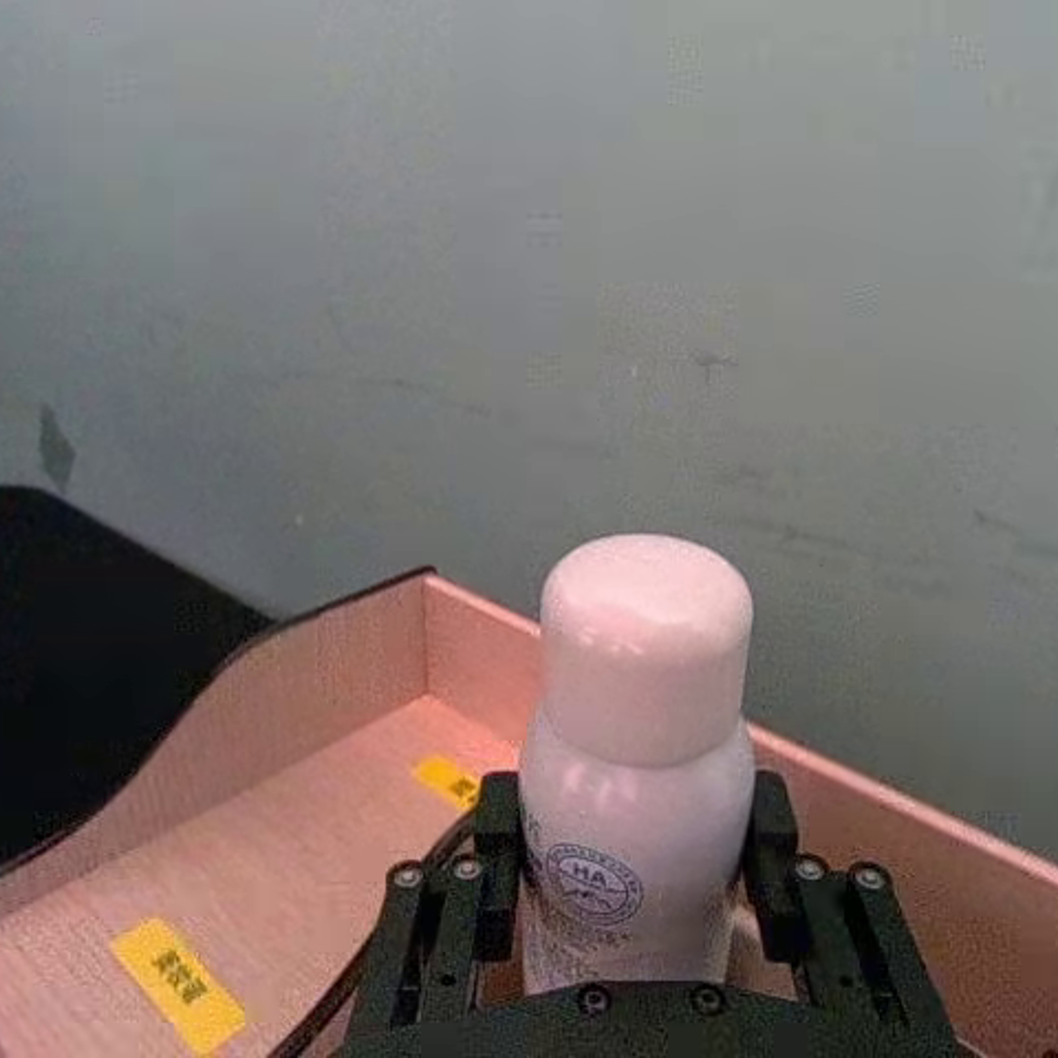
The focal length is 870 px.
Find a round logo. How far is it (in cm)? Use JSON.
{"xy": [594, 887], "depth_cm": 13.9}
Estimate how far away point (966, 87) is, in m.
0.248
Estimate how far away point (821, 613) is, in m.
0.330
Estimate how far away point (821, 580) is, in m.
0.326
